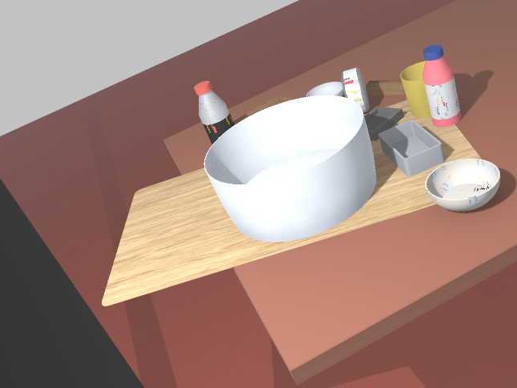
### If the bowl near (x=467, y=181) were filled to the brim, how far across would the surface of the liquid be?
About 9.3 cm

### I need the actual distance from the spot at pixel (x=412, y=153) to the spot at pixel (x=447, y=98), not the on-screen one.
About 10.8 cm

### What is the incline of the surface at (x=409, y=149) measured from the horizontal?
About 0°

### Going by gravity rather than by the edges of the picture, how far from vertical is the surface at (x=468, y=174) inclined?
About 36°

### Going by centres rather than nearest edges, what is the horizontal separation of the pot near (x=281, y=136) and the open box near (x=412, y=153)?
About 18.6 cm

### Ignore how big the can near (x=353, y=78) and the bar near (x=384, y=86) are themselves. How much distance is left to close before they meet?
About 2.2 cm

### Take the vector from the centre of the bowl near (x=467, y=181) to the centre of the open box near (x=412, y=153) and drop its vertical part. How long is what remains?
About 15.8 cm

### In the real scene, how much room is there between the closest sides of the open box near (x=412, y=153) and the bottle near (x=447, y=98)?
About 3.8 cm

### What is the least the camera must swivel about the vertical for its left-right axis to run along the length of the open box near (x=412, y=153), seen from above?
About 78°

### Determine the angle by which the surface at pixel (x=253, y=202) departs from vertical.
About 1°

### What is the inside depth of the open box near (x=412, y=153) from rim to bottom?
About 2.8 cm

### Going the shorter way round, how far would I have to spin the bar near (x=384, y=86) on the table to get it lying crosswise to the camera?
About 37°

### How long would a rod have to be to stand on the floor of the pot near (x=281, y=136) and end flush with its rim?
About 10.1 cm

